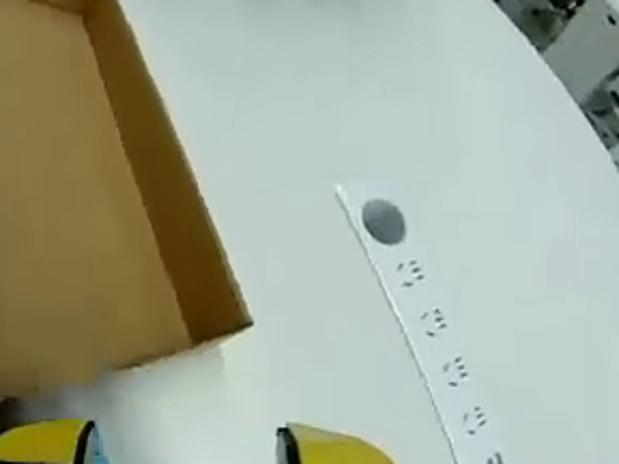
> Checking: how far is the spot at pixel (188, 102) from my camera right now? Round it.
34 centimeters.
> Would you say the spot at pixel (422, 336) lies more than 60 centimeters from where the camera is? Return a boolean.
False
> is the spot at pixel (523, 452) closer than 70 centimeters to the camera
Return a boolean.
True
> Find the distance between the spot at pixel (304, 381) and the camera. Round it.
27 centimeters.
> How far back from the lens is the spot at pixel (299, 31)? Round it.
44 centimeters.
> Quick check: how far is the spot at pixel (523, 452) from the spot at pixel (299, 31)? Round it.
45 centimeters.
